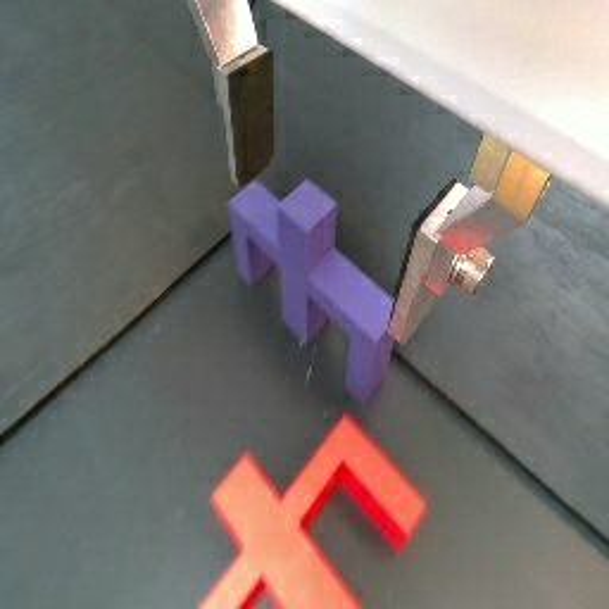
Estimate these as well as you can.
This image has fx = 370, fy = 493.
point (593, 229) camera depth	10 in.
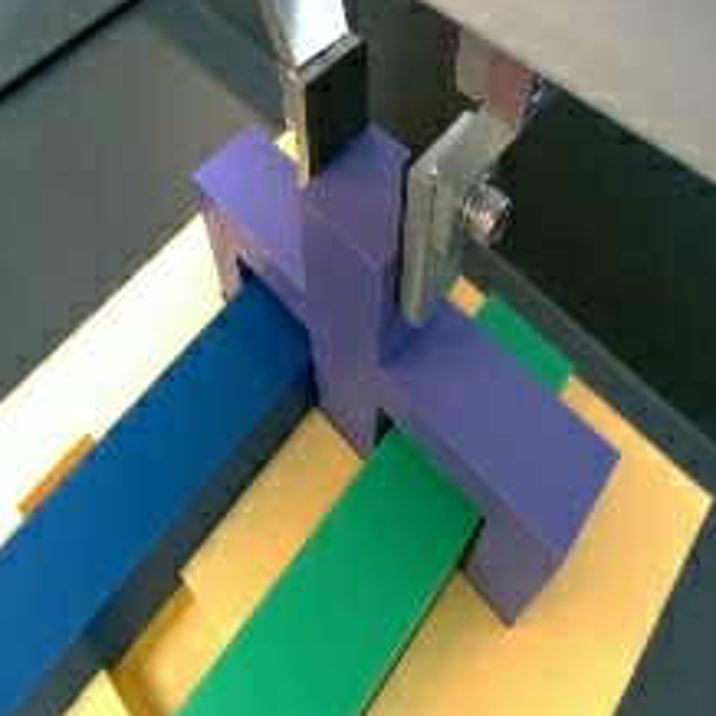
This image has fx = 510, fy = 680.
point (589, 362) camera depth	11 in.
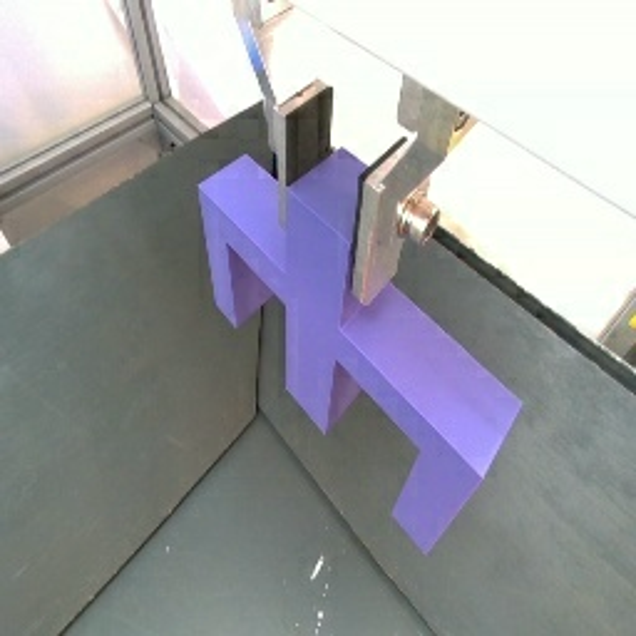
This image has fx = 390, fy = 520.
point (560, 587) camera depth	11 in.
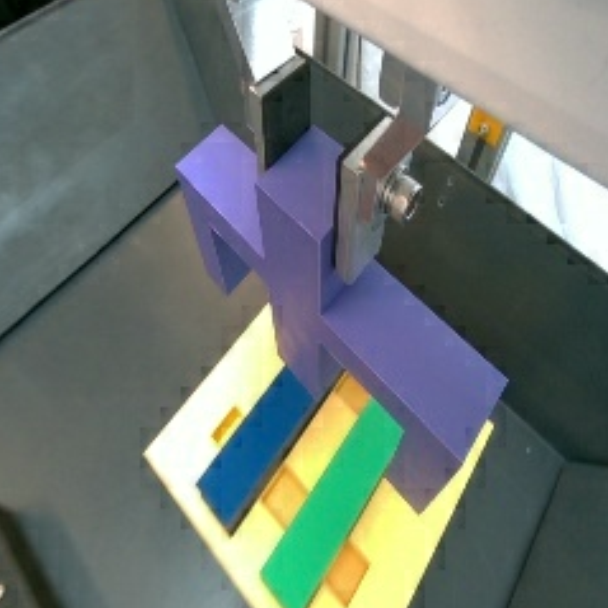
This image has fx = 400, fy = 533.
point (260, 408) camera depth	14 in.
